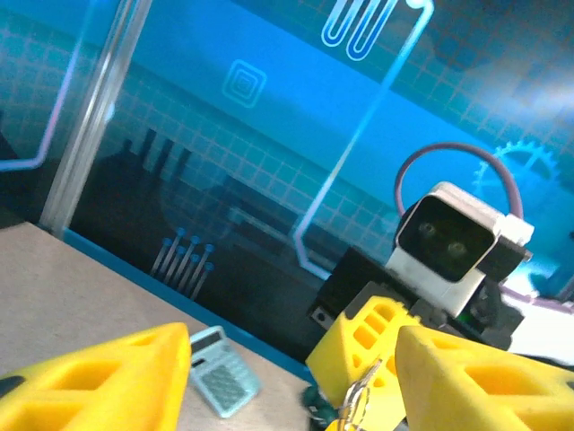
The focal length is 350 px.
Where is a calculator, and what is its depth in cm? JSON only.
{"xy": [220, 373], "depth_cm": 61.0}
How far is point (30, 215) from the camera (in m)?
0.741
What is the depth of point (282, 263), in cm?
75.7
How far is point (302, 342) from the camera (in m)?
0.789
